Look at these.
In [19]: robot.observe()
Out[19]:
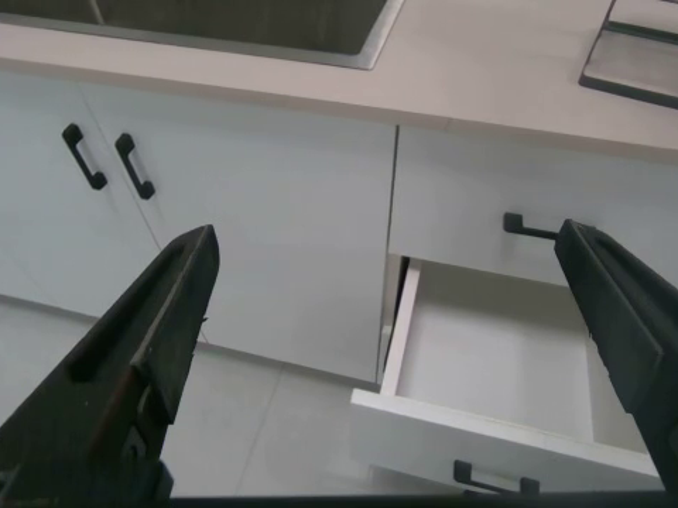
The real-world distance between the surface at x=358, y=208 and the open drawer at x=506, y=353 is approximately 13.3 inches.
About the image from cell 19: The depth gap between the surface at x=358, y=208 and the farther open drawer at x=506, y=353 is 5.5 inches.
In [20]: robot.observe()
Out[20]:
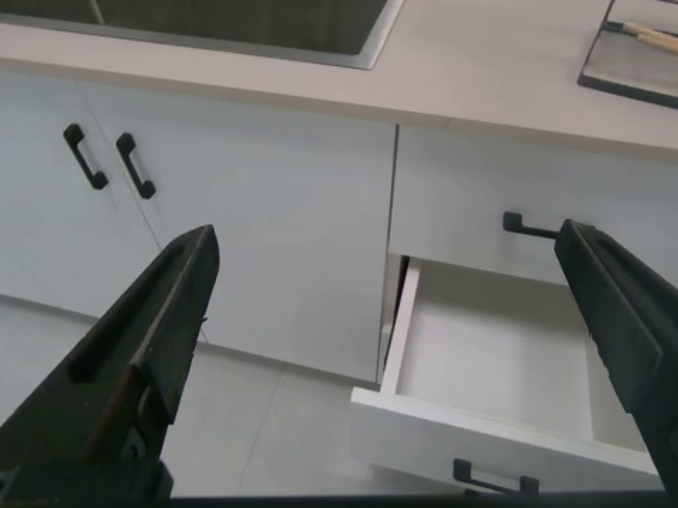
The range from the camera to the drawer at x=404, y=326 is 21.8 inches.
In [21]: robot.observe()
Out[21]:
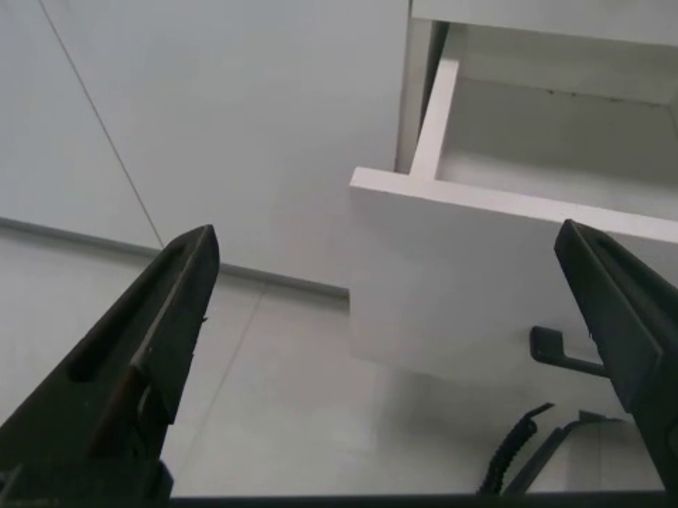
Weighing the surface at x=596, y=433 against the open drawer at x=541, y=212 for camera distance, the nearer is the open drawer at x=541, y=212.
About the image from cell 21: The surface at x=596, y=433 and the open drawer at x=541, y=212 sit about 20.3 inches from each other.
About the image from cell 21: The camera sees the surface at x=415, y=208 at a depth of 10.0 inches.
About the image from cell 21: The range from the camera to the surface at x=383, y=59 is 15.5 inches.
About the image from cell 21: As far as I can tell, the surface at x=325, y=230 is 23.0 inches from the camera.
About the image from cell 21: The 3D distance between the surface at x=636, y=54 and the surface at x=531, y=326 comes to 17.5 inches.
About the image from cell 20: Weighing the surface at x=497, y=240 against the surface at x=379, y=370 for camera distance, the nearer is the surface at x=497, y=240.
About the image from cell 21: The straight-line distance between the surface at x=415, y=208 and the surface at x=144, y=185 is 18.5 inches.
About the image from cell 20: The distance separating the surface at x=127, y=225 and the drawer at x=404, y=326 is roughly 17.2 inches.
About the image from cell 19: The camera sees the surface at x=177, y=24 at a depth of 20.5 inches.
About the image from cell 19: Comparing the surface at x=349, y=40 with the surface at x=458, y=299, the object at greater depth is the surface at x=458, y=299.
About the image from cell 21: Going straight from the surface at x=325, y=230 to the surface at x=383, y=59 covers 9.5 inches.
